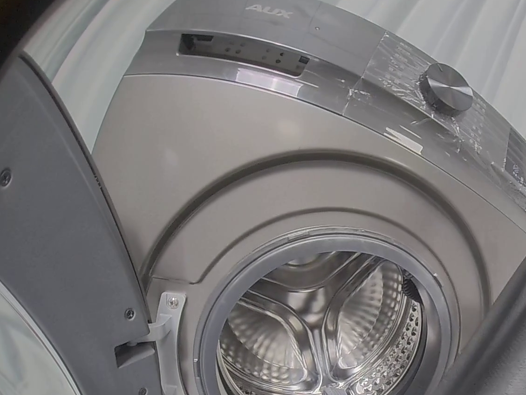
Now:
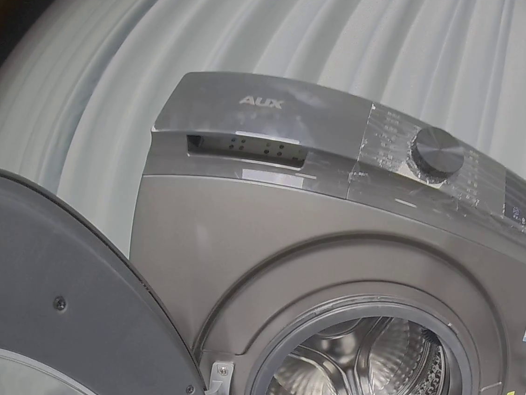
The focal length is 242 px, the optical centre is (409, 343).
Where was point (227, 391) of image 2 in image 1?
[176, 329]
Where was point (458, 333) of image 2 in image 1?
[442, 286]
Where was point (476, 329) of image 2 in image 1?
[461, 285]
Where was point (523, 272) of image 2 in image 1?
[516, 234]
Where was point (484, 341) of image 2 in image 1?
[468, 300]
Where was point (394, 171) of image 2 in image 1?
[398, 96]
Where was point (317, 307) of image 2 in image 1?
[291, 232]
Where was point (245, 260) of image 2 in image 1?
[216, 168]
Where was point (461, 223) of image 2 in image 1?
[460, 167]
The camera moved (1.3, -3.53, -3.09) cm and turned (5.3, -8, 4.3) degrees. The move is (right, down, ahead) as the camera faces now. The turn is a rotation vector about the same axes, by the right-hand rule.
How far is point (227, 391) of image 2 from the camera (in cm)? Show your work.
Same point in image 1: (176, 329)
Lens distortion: too large to triangulate
Depth by eye: about 22.9 cm
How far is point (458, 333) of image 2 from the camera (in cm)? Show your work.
Same point in image 1: (442, 286)
Lens distortion: small
With the camera's turn undone = (442, 286) rotated by (-5.3, 8, -4.3) degrees = (473, 304)
Shift in y = 304 - 333 = -29 px
Pixels from centre = 304 - 343 = -39 px
Depth = (focal length * move down - pixels from centre * move ahead) / shift = (242 * (-3.53) - (-39) * (-3.09)) / (-29) = (-854.26 - 120.51) / (-29) = -974.77 / (-29) = 33.6 cm
